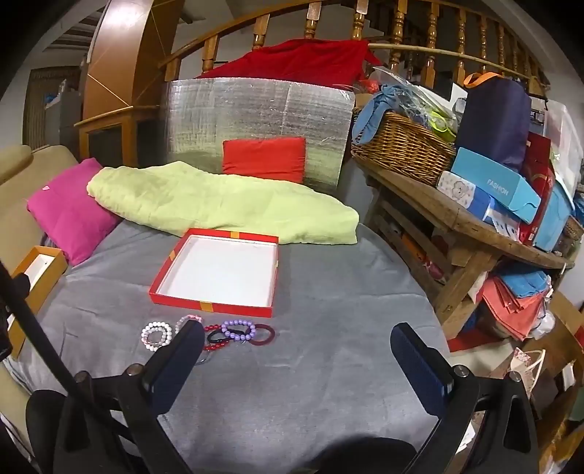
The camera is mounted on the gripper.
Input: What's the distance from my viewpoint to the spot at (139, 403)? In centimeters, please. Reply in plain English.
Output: Along the camera's viewing axis, the spot at (139, 403) is 4.7 centimeters out.
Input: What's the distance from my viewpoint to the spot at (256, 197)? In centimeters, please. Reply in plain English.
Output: Along the camera's viewing axis, the spot at (256, 197) is 69.1 centimeters out.
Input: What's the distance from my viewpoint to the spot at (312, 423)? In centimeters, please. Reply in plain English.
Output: Along the camera's viewing axis, the spot at (312, 423) is 27.4 centimeters out.
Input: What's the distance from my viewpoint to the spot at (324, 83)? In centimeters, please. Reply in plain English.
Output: Along the camera's viewing axis, the spot at (324, 83) is 84.8 centimeters out.
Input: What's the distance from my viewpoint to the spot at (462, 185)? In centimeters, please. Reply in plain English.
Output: Along the camera's viewing axis, the spot at (462, 185) is 56.4 centimeters out.
